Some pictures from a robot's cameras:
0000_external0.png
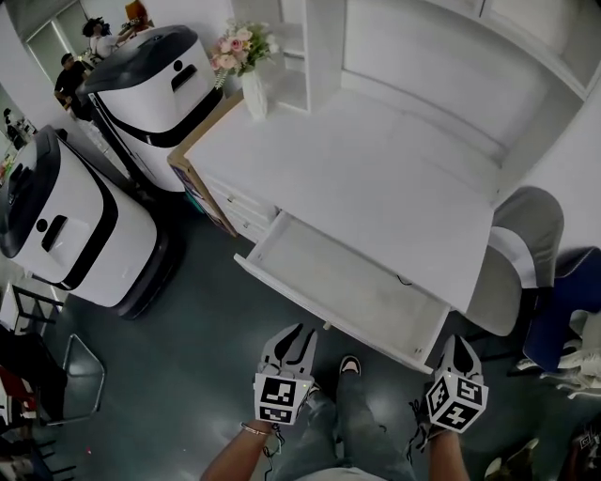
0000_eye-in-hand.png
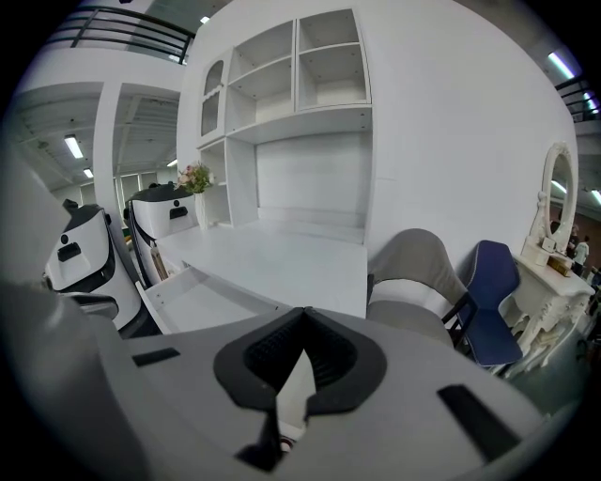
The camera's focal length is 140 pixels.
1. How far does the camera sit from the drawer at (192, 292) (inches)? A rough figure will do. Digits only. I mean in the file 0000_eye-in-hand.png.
17
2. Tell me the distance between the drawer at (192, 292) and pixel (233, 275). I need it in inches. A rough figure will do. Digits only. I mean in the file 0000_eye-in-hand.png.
11
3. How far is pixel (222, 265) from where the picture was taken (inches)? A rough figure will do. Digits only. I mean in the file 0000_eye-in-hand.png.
15
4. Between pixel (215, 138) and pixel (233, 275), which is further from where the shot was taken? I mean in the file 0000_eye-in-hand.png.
pixel (215, 138)
